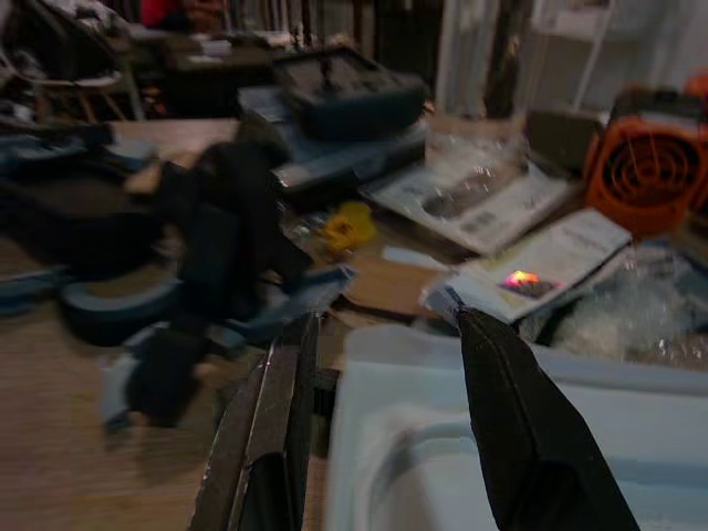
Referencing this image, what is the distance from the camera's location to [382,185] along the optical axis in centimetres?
30.7

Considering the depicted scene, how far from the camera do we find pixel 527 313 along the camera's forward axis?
0.197 meters

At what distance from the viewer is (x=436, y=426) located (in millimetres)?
147

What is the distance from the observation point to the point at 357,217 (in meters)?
0.285

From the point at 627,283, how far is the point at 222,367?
0.191m

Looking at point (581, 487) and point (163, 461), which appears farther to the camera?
point (163, 461)

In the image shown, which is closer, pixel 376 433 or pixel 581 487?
pixel 581 487

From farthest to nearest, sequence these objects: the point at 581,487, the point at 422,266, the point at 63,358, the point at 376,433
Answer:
the point at 422,266 → the point at 63,358 → the point at 376,433 → the point at 581,487

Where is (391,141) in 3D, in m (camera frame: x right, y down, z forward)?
(0.025, -0.079, 0.306)

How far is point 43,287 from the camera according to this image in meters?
0.236

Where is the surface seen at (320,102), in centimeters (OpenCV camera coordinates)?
(-2.1, -9.6, 27.7)

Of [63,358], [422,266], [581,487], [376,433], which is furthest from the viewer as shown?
[422,266]

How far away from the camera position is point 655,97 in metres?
0.302

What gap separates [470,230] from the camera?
0.864 ft

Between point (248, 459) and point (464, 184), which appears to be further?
point (464, 184)

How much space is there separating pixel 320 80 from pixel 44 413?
0.260 m

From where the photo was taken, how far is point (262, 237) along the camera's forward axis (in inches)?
6.61

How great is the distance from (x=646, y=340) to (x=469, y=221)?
0.371 ft

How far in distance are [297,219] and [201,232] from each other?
5.03 inches

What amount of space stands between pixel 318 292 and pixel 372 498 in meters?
0.099

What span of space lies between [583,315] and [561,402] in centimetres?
14.3

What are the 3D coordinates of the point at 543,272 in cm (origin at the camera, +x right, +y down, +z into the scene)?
(9.5, 0.7, 22.3)

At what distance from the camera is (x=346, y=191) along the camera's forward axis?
29.8cm
